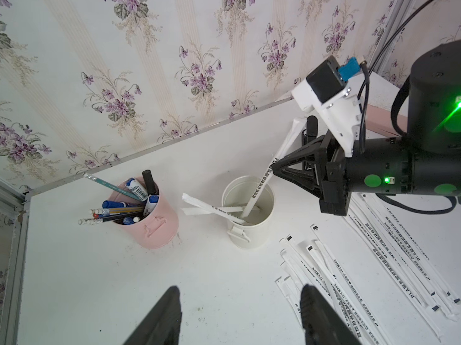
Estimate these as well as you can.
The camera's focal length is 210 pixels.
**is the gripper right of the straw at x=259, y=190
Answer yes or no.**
no

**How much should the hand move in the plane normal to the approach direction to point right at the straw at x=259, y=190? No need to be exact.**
right 2cm, down 10cm

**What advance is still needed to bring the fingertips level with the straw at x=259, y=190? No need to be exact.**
25cm

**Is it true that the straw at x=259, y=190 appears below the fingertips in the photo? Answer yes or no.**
no

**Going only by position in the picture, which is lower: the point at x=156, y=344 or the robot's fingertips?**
the point at x=156, y=344

